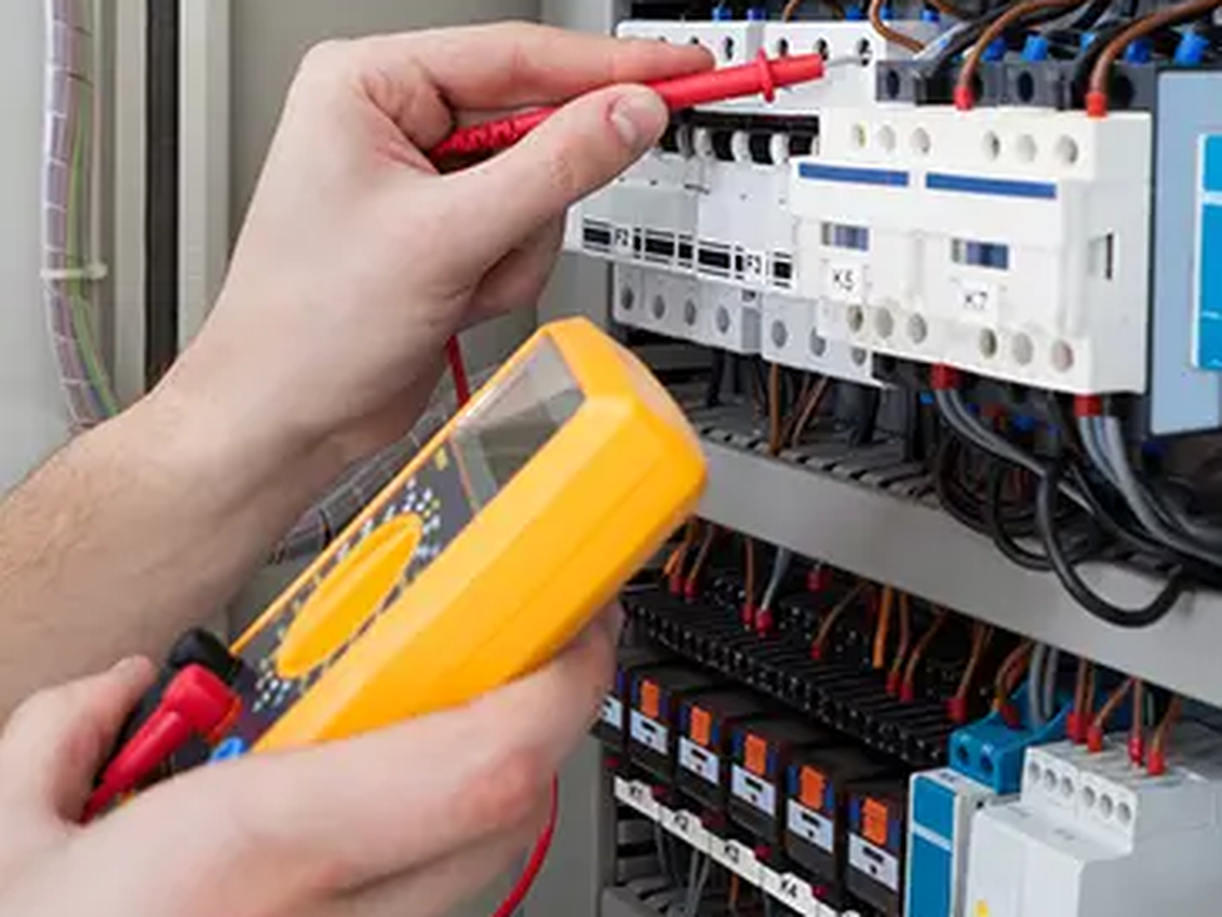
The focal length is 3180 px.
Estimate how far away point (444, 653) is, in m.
0.750
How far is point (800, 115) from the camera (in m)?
1.032
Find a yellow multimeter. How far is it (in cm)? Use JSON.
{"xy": [478, 549], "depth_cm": 75.1}
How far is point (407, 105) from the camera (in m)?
1.029
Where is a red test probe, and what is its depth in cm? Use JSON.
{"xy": [669, 92], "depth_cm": 99.1}
